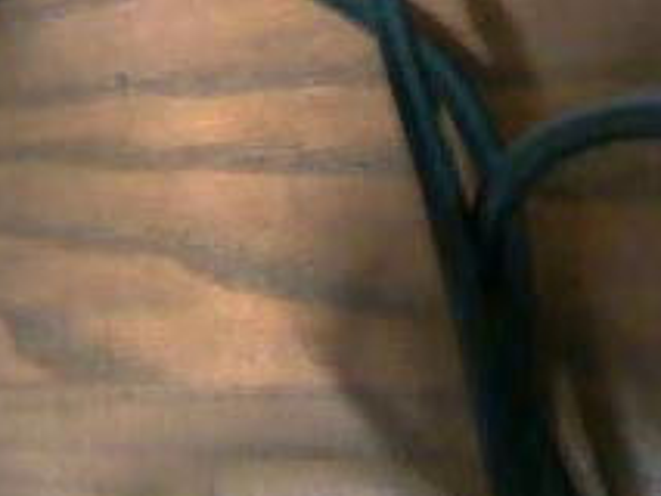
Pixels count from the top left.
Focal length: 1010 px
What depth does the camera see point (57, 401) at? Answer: Approximately 17.0 centimetres.
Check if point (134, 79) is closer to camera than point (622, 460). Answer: No.
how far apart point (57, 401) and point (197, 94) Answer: Approximately 5.7 centimetres.
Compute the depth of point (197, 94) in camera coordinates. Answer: Approximately 15.4 centimetres.
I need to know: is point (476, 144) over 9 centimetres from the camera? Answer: Yes.
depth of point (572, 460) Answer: Approximately 11.4 centimetres.
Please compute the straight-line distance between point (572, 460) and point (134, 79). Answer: Approximately 9.2 centimetres.
